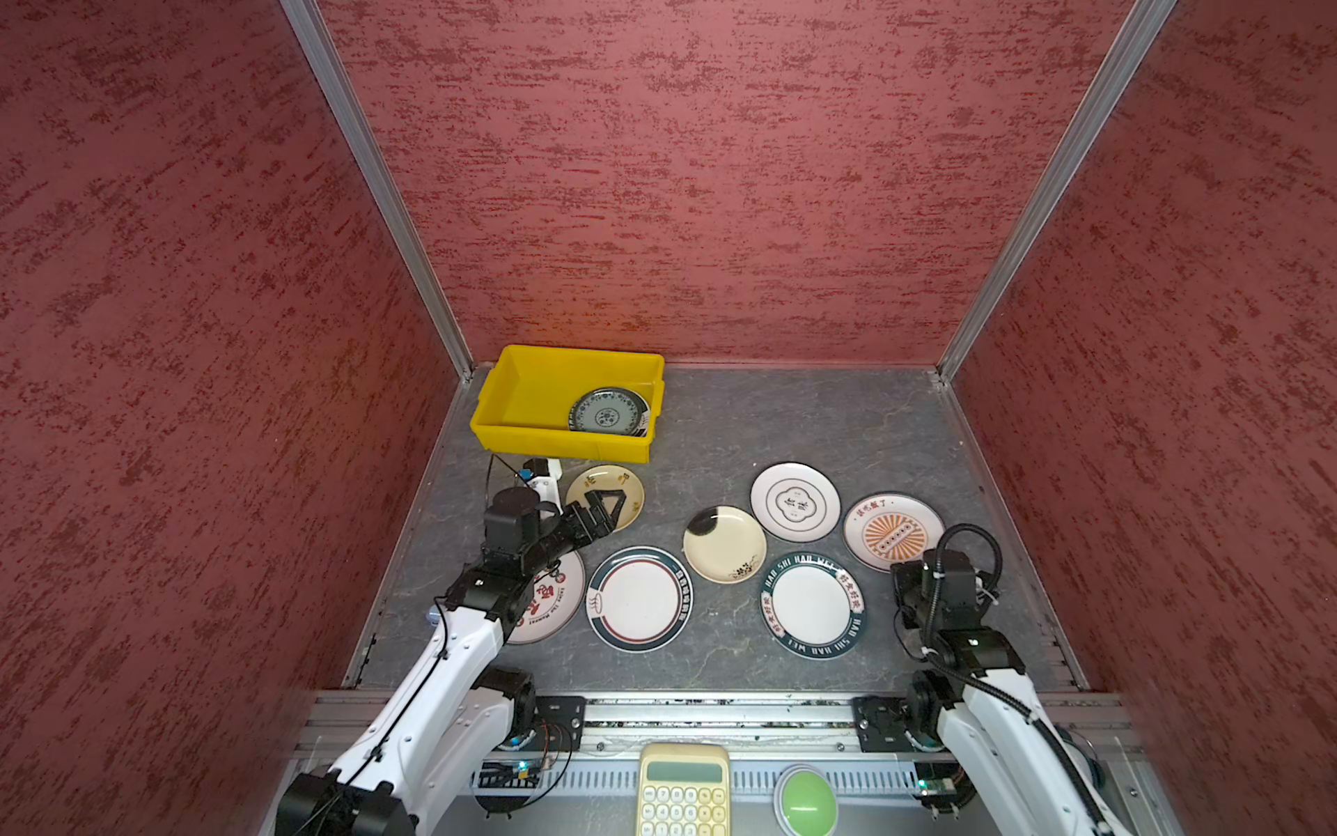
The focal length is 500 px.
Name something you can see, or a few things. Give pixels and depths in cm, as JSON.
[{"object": "white plate dark green rim", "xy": [642, 427], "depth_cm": 110.5}, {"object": "blue floral rimmed plate", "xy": [597, 410], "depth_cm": 113.8}, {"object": "cream plate with black blotch", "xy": [722, 545], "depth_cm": 93.8}, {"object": "aluminium base rail", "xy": [756, 738], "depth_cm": 74.3}, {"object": "green banded HAO SHI plate", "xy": [813, 605], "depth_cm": 87.7}, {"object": "white plate green red rim", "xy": [640, 600], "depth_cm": 86.9}]
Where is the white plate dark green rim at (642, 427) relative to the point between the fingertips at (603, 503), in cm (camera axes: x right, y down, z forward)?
3.9, -11.6, 28.5
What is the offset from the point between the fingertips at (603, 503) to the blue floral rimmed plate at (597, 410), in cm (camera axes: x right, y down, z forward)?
-6.4, -15.3, 31.8
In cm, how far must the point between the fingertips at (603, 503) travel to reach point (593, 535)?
10.6
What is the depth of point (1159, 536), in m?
0.72
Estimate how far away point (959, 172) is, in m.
0.92
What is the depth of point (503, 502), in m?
0.63
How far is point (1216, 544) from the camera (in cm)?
64.1
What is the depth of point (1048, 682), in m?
0.81
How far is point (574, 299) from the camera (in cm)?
112.8
